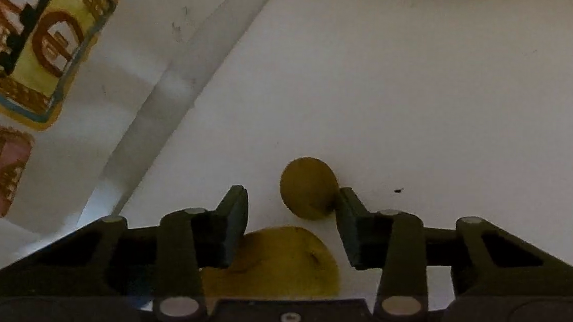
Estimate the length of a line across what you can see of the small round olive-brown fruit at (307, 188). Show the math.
Physical span ≈ 2.5 cm
Edges: (300, 217), (316, 158)
Span in pixels = √((316 - 300)² + (217 - 158)²) = 61 px
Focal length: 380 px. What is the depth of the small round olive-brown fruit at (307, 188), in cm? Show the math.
Depth = focal length × physical span / span in pixels = 380 × 2.5 / 61 = 15.6 cm
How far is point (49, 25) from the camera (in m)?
0.15
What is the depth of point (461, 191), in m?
0.16
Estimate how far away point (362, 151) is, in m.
0.19
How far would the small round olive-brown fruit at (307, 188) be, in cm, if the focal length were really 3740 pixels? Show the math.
Depth = focal length × physical span / span in pixels = 3740 × 2.5 / 61 = 153.3 cm
